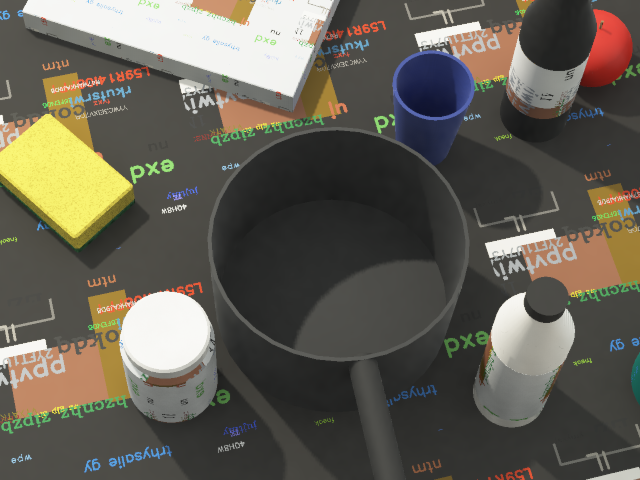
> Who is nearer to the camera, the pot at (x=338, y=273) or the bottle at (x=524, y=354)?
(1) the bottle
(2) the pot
(1) the bottle
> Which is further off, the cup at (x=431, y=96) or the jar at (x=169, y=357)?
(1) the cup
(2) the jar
(1) the cup
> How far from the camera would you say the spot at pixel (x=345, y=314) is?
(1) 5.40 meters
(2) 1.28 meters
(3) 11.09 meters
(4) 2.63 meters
(2) 1.28 meters
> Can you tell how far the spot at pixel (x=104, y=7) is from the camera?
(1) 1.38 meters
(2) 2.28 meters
(1) 1.38 meters
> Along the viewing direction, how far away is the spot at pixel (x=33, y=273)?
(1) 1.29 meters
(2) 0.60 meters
(1) 1.29 meters
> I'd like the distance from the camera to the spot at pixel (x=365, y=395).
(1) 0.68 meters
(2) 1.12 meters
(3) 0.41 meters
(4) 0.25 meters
(2) 1.12 meters
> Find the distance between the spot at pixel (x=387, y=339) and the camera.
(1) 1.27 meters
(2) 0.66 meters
(1) 1.27 meters
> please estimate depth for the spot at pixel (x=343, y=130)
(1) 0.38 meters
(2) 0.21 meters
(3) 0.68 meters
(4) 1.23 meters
(4) 1.23 meters
